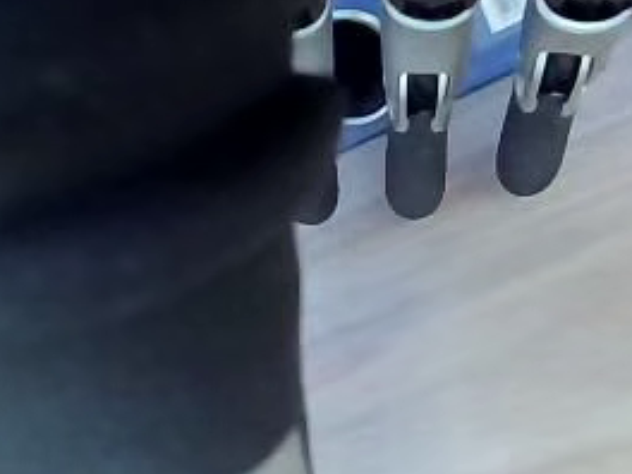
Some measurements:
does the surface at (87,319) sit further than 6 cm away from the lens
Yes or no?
No.
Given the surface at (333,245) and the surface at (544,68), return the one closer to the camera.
The surface at (544,68).
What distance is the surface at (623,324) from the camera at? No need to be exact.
12 cm.
